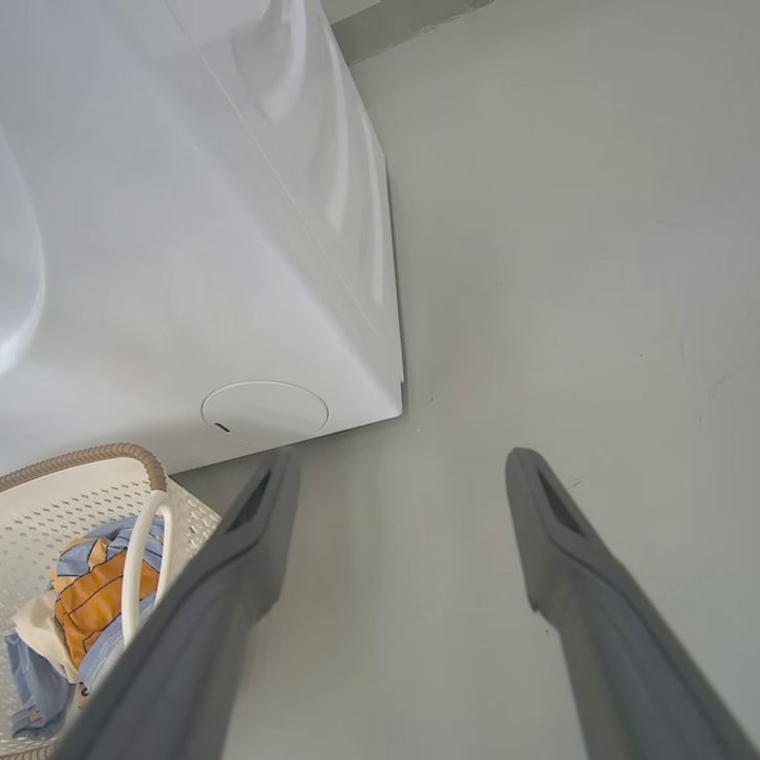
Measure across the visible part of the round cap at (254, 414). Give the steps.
Physical span ≈ 10.8 cm
Endpoints: (202, 414), (327, 414)
Span in the image = 327 - 202 = 125 px
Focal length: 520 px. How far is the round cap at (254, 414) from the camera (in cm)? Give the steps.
Depth = focal length * physical span / span in the image = 520 * 10.8 / 125 = 44.9 cm
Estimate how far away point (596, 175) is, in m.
0.542
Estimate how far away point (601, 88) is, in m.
0.604
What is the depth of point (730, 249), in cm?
44.5
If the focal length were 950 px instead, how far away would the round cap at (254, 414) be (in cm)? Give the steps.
Depth = focal length * physical span / span in the image = 950 * 10.8 / 125 = 82.1 cm
